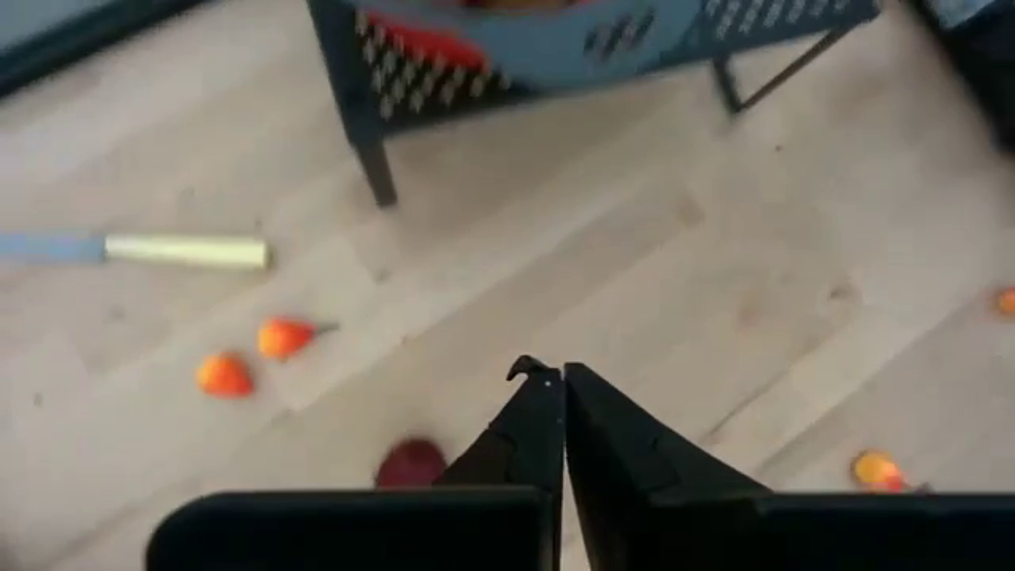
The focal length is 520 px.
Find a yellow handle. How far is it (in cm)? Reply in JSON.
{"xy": [187, 251], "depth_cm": 36.1}
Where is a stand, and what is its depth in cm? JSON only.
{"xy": [368, 118], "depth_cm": 25.4}
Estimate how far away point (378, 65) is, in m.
0.257
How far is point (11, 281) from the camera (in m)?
0.348
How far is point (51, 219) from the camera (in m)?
0.356
